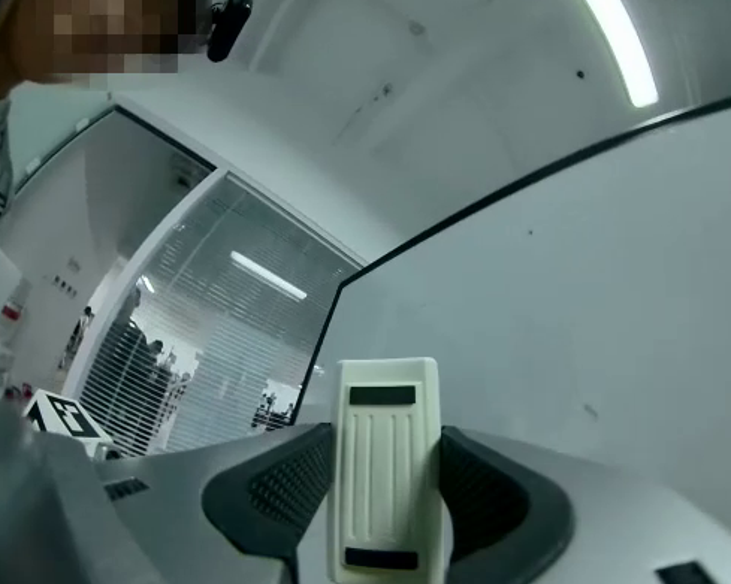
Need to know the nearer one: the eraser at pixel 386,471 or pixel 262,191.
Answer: the eraser at pixel 386,471
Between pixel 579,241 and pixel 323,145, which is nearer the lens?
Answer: pixel 579,241
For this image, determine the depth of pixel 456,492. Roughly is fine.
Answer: 6 cm
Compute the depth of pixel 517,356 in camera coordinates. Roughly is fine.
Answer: 14 cm
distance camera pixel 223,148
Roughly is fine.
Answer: 114 cm
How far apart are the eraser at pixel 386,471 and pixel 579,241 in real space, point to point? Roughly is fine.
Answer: 22 cm
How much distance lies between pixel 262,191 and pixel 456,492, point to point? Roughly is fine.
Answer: 146 cm
